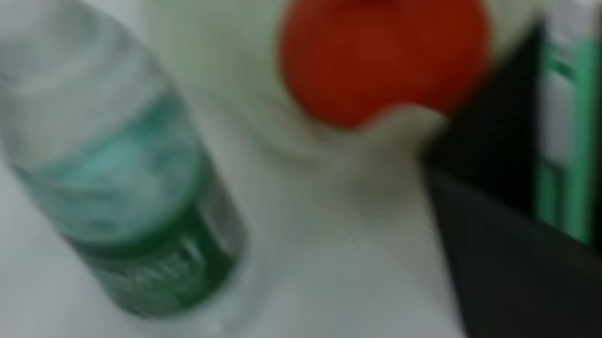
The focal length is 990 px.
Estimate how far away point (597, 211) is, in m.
0.360
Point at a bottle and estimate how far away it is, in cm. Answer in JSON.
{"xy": [97, 136], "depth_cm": 29.6}
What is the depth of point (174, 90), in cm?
32.1
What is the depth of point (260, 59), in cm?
45.6
